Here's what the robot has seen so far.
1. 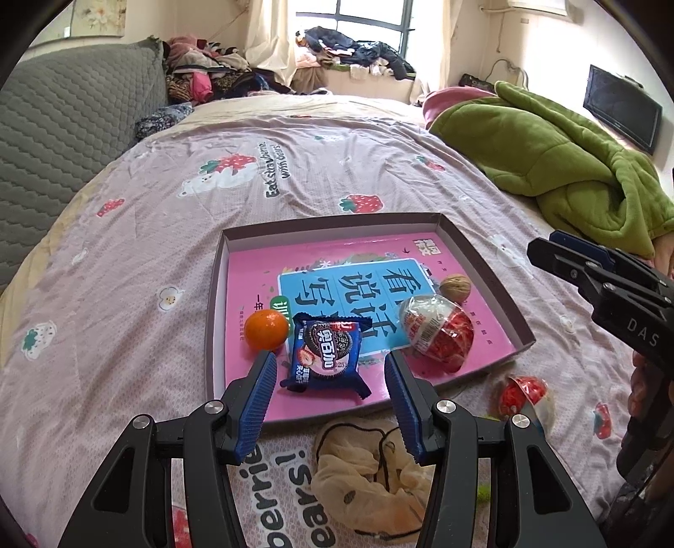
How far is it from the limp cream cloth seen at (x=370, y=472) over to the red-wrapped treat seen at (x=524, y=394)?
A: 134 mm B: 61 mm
A
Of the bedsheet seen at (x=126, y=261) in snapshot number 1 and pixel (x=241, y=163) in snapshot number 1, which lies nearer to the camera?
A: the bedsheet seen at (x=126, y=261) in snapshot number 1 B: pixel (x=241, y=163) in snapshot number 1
A
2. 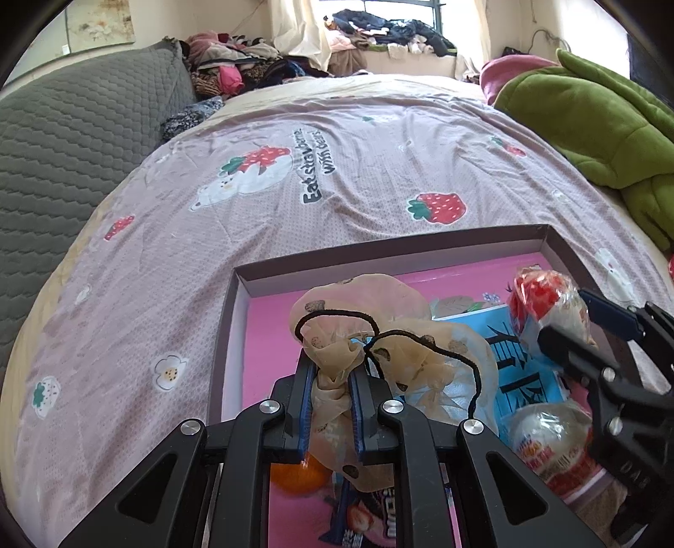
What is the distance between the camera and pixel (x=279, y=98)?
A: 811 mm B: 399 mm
A
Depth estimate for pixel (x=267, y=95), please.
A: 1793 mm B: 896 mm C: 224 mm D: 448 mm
B
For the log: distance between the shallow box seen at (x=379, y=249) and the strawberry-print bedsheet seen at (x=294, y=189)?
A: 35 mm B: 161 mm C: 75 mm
B
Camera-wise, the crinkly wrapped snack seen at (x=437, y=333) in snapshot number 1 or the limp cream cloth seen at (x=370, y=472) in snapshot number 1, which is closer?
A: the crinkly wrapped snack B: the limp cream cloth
B
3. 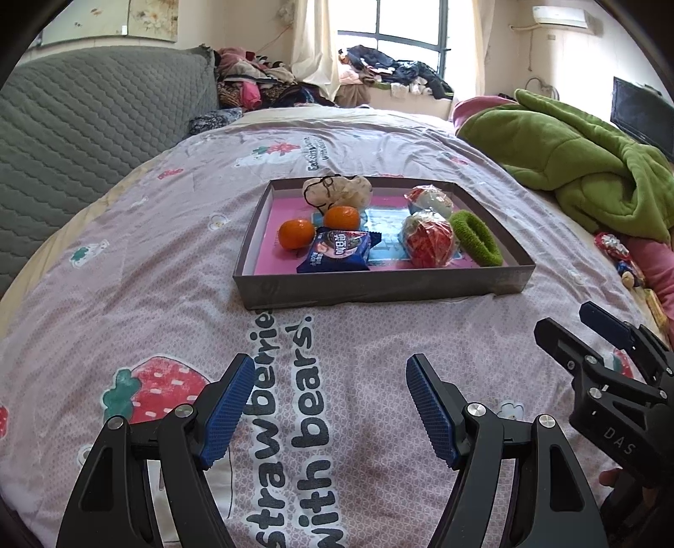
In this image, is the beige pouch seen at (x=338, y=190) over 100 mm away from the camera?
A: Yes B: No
A
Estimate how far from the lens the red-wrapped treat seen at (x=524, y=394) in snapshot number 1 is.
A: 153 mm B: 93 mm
A
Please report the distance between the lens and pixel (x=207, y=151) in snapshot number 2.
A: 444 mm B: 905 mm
A
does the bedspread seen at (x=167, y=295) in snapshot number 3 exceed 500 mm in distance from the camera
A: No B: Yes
A
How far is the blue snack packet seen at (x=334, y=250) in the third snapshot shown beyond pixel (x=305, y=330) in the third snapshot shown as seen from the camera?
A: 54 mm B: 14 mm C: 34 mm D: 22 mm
C
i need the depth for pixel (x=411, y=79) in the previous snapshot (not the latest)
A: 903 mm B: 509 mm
A
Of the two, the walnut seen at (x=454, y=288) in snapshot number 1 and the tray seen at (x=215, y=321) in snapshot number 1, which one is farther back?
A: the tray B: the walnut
B
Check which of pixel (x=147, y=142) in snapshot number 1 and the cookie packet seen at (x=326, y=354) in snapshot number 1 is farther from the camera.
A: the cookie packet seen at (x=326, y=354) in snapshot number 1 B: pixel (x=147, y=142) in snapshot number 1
B
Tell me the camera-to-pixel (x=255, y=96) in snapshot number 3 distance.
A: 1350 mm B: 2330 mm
A
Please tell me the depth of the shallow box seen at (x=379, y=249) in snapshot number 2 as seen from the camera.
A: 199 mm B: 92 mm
A
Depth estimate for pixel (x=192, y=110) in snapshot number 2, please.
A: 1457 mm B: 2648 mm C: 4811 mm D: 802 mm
D
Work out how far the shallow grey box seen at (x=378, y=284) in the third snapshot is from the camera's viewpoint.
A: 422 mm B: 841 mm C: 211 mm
C
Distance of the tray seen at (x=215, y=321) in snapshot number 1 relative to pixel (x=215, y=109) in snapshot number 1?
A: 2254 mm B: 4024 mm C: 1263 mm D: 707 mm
C
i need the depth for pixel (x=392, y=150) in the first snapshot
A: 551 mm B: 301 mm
A
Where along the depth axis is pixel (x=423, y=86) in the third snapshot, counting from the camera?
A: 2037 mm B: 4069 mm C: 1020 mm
A
